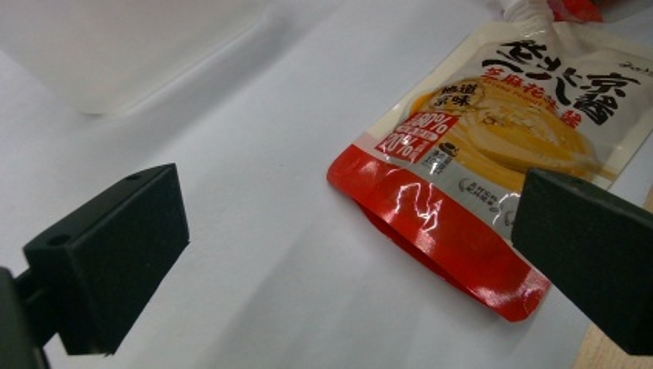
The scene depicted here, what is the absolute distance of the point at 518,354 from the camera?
112 mm

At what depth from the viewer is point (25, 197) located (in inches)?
6.43

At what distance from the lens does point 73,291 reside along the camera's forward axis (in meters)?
0.056

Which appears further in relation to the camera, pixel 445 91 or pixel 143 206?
pixel 445 91

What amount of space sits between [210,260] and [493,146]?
122 millimetres

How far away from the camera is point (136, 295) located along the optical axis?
68 mm

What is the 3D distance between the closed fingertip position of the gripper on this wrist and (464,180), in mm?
42

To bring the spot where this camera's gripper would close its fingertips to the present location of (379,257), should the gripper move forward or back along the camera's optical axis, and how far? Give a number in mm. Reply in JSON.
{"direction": "forward", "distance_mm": 21}

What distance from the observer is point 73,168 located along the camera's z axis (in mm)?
170

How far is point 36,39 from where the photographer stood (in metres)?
0.141

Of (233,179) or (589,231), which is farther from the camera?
(233,179)

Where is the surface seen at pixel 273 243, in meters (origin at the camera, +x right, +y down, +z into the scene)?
(-0.022, 0.025, 0.139)

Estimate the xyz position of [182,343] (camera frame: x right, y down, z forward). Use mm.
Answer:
(-53, 59, 123)

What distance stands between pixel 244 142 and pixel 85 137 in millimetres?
90

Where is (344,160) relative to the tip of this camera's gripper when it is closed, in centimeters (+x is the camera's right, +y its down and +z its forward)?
(-0.2, -1.2, 3.3)

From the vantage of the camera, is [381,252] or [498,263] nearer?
[498,263]

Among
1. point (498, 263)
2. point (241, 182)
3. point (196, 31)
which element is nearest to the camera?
point (498, 263)

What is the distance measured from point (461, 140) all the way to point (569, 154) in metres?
0.041

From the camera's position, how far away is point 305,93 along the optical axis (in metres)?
0.180

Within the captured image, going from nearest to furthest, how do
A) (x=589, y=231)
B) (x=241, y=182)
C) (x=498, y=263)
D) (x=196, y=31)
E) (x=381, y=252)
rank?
(x=589, y=231), (x=498, y=263), (x=381, y=252), (x=241, y=182), (x=196, y=31)

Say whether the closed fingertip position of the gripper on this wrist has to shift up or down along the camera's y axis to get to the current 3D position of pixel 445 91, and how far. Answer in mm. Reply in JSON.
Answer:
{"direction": "up", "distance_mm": 45}

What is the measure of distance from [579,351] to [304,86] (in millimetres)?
163

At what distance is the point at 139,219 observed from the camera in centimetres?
7.0

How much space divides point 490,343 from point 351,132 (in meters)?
0.104

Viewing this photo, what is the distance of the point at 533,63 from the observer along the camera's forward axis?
15.9 centimetres

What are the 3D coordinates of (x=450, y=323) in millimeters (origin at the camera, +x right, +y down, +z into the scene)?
(44, 49, 118)

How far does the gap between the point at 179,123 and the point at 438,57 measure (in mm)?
146
